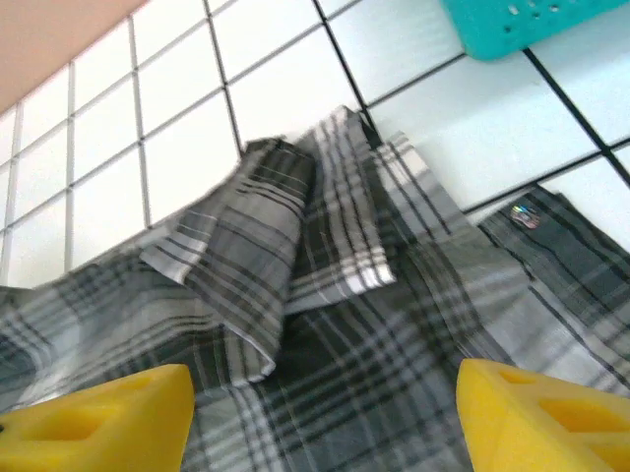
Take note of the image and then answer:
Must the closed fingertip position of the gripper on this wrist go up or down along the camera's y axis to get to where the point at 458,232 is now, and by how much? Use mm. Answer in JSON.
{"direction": "up", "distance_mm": 38}

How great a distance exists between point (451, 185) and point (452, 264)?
0.173 feet

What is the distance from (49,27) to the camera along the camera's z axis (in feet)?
1.459

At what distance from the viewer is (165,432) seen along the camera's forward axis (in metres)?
0.079

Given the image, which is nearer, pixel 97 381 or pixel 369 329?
pixel 369 329

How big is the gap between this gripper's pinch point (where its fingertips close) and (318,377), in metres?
0.120

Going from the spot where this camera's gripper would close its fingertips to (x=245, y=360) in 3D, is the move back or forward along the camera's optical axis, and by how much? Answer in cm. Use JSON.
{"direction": "forward", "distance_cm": 10.1}

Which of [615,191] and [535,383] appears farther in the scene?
[615,191]

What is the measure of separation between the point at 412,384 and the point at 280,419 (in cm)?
7.5

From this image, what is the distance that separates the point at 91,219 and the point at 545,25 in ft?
1.252

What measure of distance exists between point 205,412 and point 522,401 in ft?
0.682

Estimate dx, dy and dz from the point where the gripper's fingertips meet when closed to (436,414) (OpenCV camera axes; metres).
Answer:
(0.054, 0.046, 0.086)

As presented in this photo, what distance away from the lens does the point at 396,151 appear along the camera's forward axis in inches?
9.36

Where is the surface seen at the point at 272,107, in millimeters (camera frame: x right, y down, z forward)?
(-33, -104, 306)

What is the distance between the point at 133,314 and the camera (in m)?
0.242

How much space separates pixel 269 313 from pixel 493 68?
197mm

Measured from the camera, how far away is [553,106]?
21.2 centimetres

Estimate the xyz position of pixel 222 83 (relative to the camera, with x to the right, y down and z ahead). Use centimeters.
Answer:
(-8.1, -13.9, 34.2)

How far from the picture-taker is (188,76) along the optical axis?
1.204 ft

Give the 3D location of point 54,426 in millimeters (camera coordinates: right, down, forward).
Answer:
(-46, 33, 68)

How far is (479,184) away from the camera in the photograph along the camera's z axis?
21.7 centimetres

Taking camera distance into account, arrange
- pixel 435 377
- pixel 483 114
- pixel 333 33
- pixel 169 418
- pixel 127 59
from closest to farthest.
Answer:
pixel 169 418 → pixel 435 377 → pixel 483 114 → pixel 333 33 → pixel 127 59

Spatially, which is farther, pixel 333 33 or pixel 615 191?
pixel 333 33

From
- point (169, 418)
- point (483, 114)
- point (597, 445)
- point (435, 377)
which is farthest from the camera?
point (483, 114)

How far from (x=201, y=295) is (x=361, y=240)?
0.313ft

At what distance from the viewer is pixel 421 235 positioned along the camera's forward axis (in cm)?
21.4

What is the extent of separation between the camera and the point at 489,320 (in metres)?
0.184
